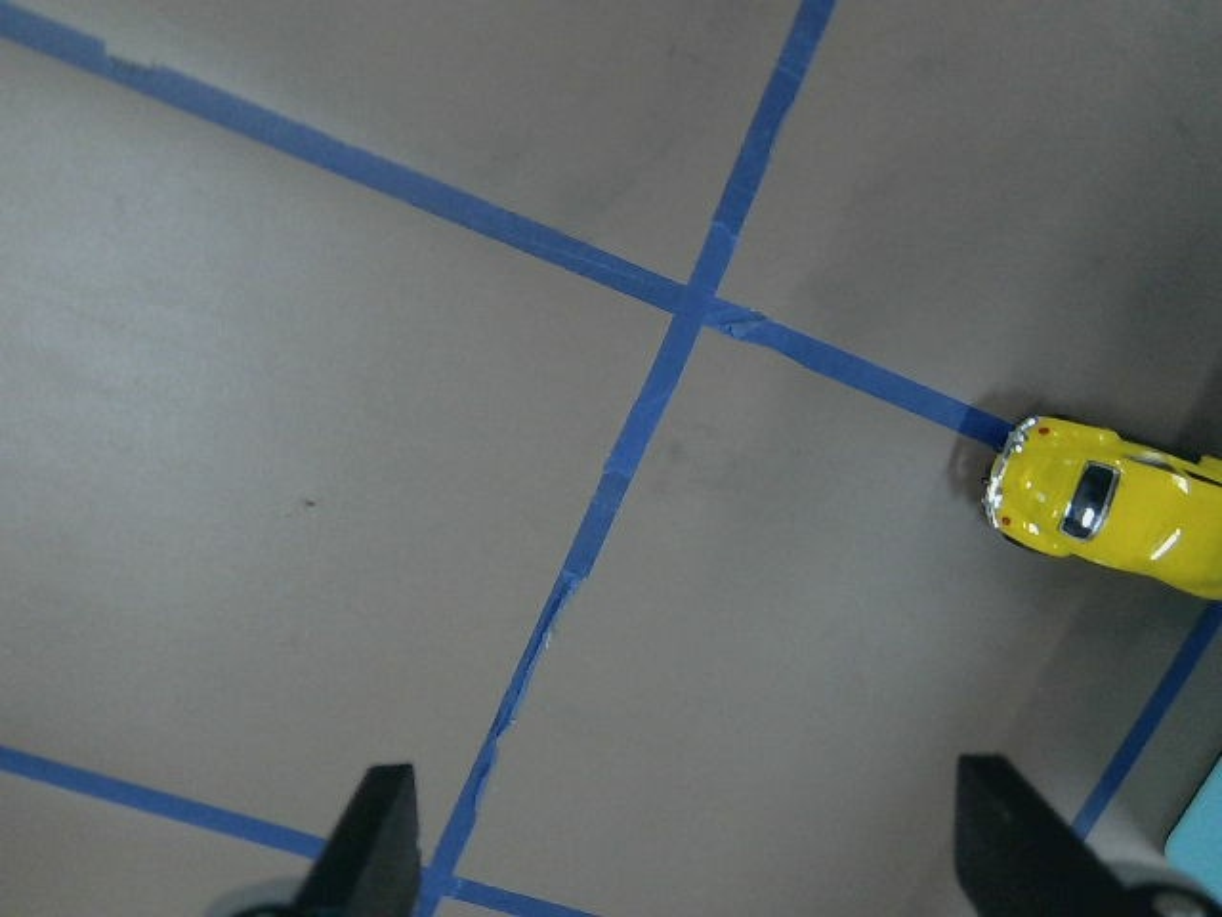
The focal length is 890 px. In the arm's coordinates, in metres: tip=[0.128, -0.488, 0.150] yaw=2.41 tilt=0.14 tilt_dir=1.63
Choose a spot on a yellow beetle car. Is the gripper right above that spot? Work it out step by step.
Yellow beetle car: at (1072, 488)
Going straight down, the gripper lands at: (605, 532)
Gap right in the picture ≈ 0.153 m
Gap up in the picture ≈ 0.017 m
Picture right, in the arm's axes = (cos(yaw), sin(yaw)) = (cos(2.41), sin(2.41)) = (-0.744, 0.668)
Picture up, in the arm's axes = (-sin(yaw), cos(yaw)) = (-0.668, -0.744)
Move = gap right × picture right + gap up × picture up = 0.153 × (-0.744, 0.668) + 0.017 × (-0.668, -0.744) = (-0.125, 0.090) m
Target = tip + move = (0.128, -0.488) + (-0.125, 0.090) = (0.003, -0.398) m
Distance to move = √((-0.125)² + 0.090²) = 0.154 m
Lined up (within 0.02 m)? 0.154 ≥ 0.02, so no
